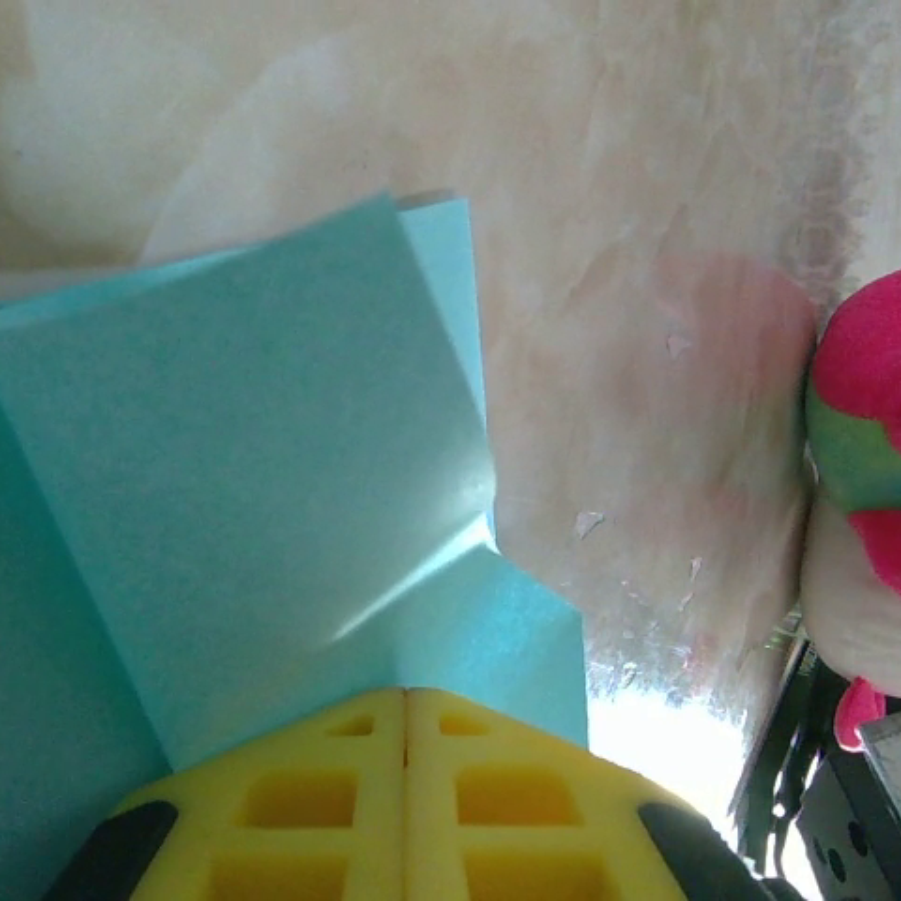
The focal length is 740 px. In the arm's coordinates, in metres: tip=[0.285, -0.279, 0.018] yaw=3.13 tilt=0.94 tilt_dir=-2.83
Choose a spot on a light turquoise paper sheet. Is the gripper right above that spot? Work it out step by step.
Light turquoise paper sheet: pixel (224, 524)
Spot straight below the gripper: (368, 710)
Gap right in the picture ≈ -0.024 m
Gap up in the picture ≈ 0.032 m
Picture right, in the arm's axes = (cos(yaw), sin(yaw)) = (cos(3.13), sin(3.13)) = (-1.000, 0.012)
Picture up, in the arm's axes = (-sin(yaw), cos(yaw)) = (-0.012, -1.000)
Move = gap right * picture right + gap up * picture up = -0.024 * (-1.000, 0.012) + 0.032 * (-0.012, -1.000) = (0.024, -0.032) m
Target = tip + move = (0.285, -0.279) + (0.024, -0.032) = (0.309, -0.311) m
Length of the move = sqrt(0.024^2 + (-0.032)^2) = 0.040 m
Lined up (within 0.02 m)? 0.040 >= 0.02, so no
